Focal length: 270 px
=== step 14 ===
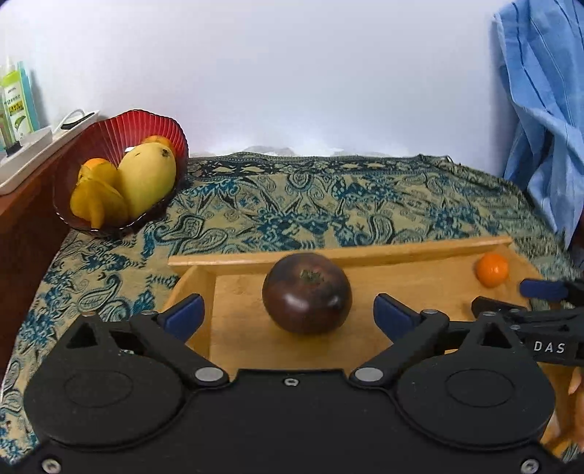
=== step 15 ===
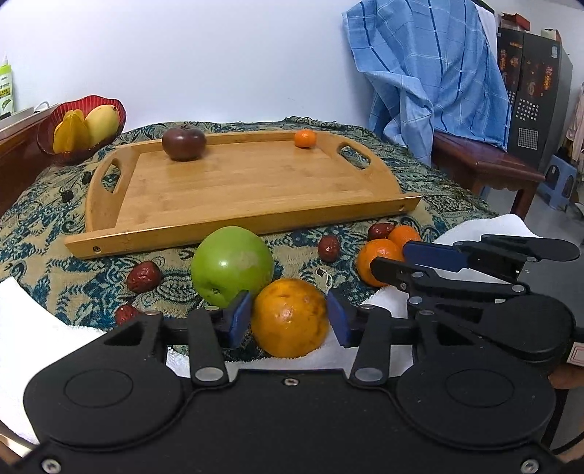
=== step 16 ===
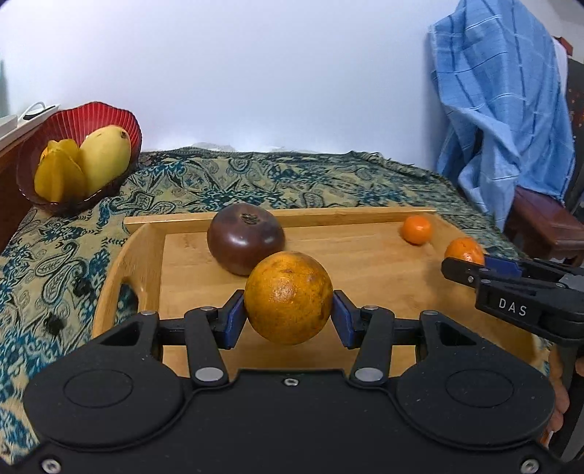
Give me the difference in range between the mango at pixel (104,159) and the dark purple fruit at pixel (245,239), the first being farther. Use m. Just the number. 0.073
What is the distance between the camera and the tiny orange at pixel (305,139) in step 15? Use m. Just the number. 0.431
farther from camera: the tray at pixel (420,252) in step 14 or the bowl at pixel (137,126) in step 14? bowl
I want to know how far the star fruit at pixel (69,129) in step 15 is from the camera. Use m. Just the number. 0.354
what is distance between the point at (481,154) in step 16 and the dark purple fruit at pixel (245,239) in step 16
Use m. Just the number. 0.640
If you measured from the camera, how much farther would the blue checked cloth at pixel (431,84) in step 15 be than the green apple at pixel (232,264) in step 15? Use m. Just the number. 0.530
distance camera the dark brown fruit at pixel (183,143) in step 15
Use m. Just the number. 0.347
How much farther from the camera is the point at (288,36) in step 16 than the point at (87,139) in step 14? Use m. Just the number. 0.126
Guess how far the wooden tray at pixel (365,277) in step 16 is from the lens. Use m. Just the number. 0.248
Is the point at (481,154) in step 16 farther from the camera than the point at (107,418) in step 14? yep
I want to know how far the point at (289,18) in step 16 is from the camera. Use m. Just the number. 0.436
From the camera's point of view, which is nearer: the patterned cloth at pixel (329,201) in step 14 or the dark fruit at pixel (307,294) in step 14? dark fruit
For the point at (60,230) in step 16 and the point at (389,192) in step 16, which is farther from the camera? point at (389,192) in step 16
